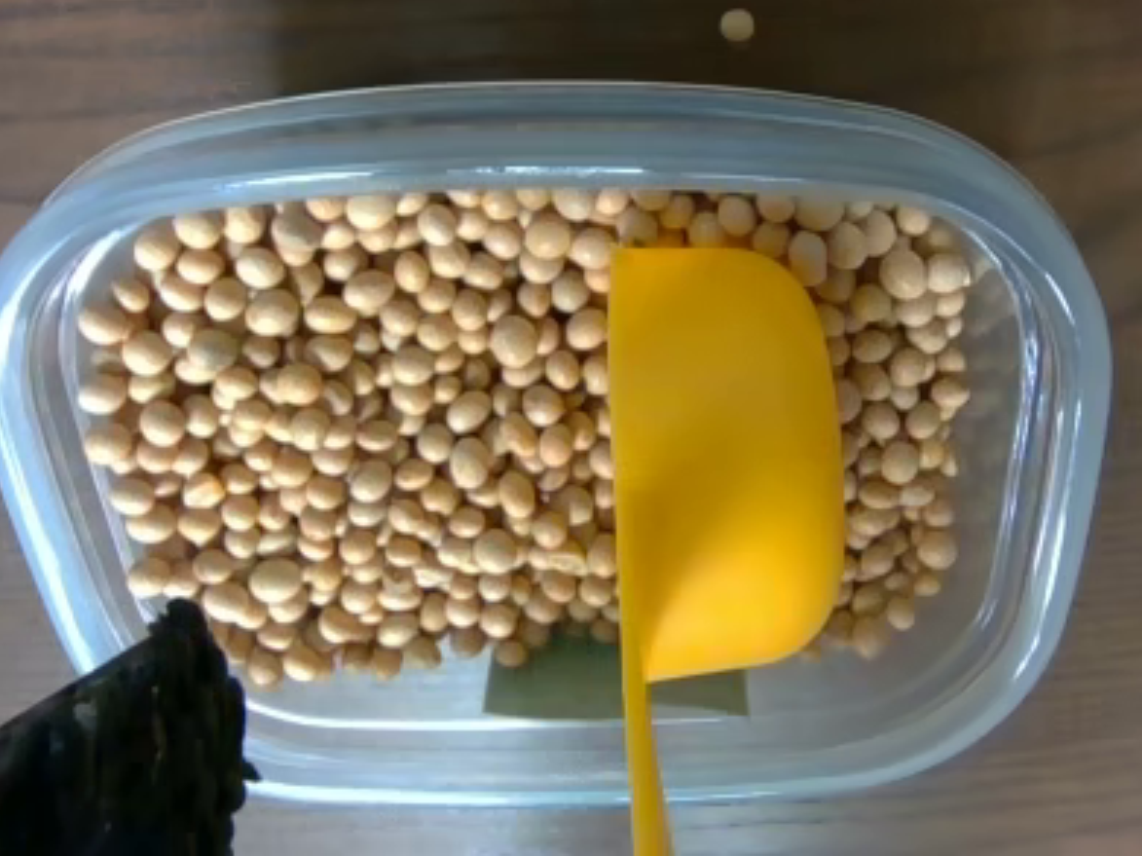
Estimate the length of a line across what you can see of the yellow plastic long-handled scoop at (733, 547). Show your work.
Real size: about 3.3 cm
Opposite edges: (619, 553), (841, 542)
Size in the image = sqrt((841 - 619)^2 + (553 - 542)^2) = 222 px
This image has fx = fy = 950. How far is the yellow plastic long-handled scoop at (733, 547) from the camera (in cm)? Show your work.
Distance = focal length * real size / size in the image = 950 * 3.3 / 222 = 14.1 cm
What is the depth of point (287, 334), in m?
0.143
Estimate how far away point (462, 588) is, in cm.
16.6
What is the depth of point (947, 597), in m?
0.166
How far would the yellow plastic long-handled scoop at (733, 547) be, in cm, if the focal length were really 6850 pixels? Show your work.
Distance = focal length * real size / size in the image = 6850 * 3.3 / 222 = 101.8 cm
